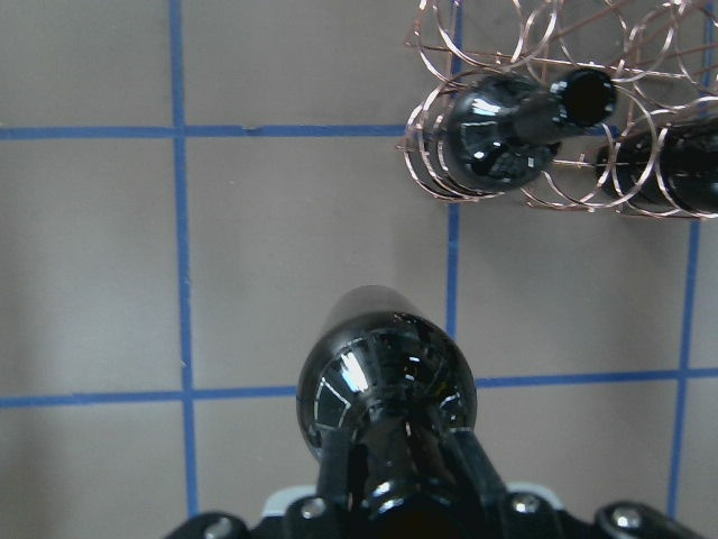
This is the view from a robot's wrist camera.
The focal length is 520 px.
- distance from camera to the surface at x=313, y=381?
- roughly 8.1in
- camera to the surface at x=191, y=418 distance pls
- roughly 18.8in
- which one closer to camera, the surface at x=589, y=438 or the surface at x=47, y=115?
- the surface at x=47, y=115
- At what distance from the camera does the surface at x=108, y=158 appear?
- roughly 17.5in
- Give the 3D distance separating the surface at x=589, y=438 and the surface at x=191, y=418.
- roughly 15.2in
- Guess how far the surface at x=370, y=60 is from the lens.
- roughly 17.8in
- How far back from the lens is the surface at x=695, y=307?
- roughly 19.9in
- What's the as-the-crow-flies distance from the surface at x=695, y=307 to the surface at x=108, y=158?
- roughly 22.1in
